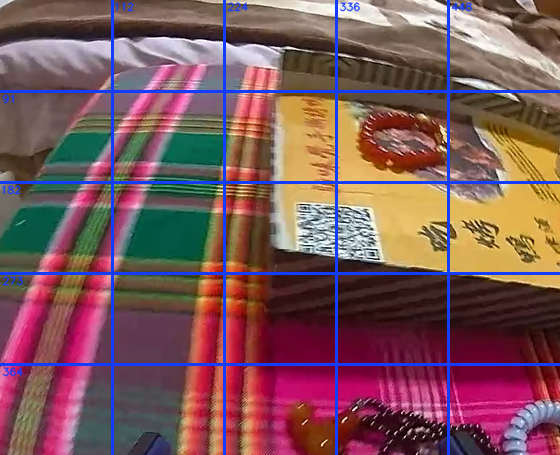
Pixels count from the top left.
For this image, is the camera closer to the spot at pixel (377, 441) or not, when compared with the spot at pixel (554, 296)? Yes
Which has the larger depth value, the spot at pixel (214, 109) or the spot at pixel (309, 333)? The spot at pixel (214, 109)
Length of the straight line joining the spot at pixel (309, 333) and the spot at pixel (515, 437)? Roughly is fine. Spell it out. Nine centimetres
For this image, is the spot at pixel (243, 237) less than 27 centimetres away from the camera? Yes
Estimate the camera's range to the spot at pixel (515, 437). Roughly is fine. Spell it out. Twelve centimetres
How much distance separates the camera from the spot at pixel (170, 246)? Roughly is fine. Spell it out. Eighteen centimetres
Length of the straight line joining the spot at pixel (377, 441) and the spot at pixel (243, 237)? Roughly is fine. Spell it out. Eleven centimetres
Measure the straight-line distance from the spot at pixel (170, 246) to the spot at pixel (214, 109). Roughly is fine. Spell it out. Fourteen centimetres
